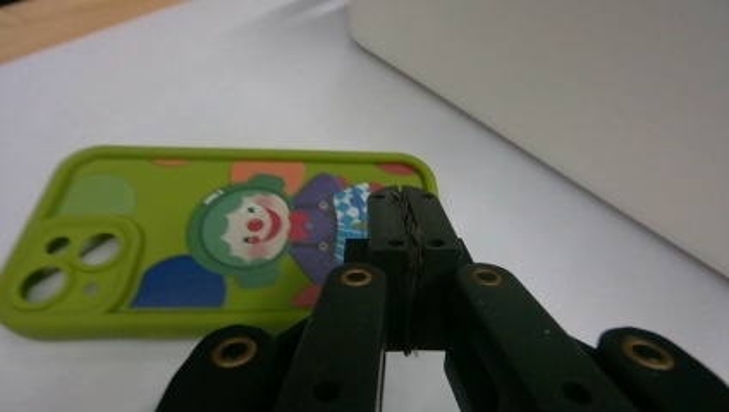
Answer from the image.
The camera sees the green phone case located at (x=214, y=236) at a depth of 13.6 cm.
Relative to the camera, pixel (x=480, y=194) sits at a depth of 17.1 cm.
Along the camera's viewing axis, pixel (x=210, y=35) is 21.9 cm out.
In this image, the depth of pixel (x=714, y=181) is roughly 13.4 cm.
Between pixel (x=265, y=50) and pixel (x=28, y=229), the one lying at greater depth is pixel (x=265, y=50).
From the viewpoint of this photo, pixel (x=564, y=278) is 15.2 cm away.
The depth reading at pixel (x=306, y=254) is 13.5 cm.
